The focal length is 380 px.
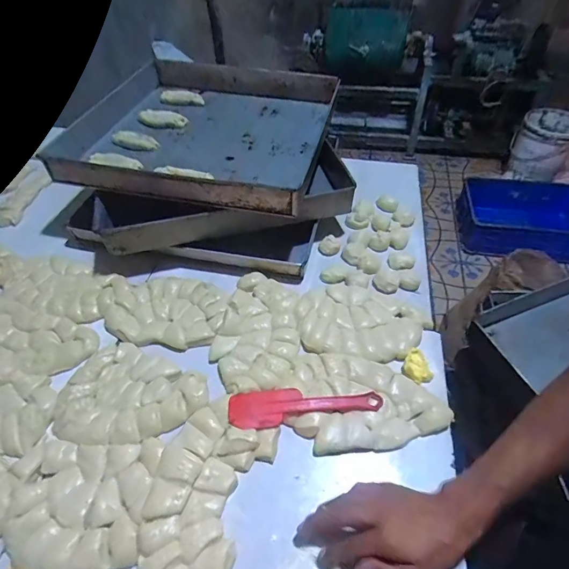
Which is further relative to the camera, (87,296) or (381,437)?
(87,296)

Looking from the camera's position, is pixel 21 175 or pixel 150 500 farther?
pixel 21 175

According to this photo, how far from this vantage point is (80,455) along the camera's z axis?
0.470 meters

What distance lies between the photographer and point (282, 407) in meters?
0.496

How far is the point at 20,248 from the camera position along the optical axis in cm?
76.5

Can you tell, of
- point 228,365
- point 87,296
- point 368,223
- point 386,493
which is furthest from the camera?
point 368,223

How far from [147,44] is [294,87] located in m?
1.737

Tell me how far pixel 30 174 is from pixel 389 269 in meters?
0.828

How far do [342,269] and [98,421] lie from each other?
0.455 metres

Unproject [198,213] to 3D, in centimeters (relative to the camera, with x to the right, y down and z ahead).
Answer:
(-14.9, -12.3, 65.7)

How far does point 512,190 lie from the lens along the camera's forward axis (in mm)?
2030

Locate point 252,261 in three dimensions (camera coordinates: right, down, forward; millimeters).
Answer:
(-56, -41, 667)

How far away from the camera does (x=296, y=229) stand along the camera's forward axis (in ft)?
2.380

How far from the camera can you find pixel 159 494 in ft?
1.395

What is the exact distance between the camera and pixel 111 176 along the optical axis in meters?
0.647

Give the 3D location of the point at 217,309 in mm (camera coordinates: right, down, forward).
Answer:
(-108, 40, 613)

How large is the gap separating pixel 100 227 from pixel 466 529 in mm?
636

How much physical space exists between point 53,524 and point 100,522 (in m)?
0.050

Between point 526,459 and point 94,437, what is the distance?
0.489 metres

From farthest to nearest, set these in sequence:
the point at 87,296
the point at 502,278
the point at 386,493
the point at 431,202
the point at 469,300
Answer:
the point at 431,202
the point at 469,300
the point at 502,278
the point at 87,296
the point at 386,493

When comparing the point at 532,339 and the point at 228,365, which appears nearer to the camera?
the point at 228,365

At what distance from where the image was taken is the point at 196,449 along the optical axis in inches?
18.51

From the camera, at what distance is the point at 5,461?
0.465 meters
